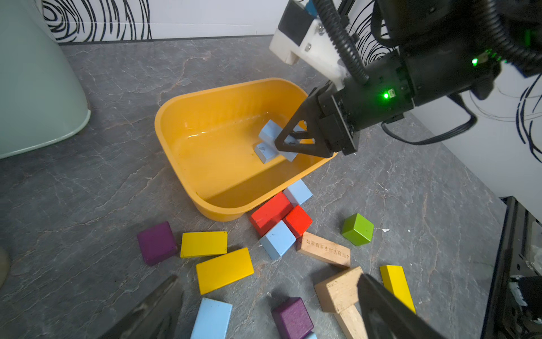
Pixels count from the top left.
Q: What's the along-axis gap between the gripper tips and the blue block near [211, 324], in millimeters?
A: ~32 mm
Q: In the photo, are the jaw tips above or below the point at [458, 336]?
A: above
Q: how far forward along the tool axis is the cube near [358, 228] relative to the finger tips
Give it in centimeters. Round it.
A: ~15 cm
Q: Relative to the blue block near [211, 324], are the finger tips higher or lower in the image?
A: higher
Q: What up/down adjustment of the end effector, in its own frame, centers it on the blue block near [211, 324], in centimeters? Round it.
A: down: 11 cm
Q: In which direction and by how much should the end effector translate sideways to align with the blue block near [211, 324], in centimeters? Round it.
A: left: 5 cm
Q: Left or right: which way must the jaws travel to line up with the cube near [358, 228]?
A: right
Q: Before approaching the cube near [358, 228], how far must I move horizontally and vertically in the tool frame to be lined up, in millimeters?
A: right: 129 mm, then down: 105 mm
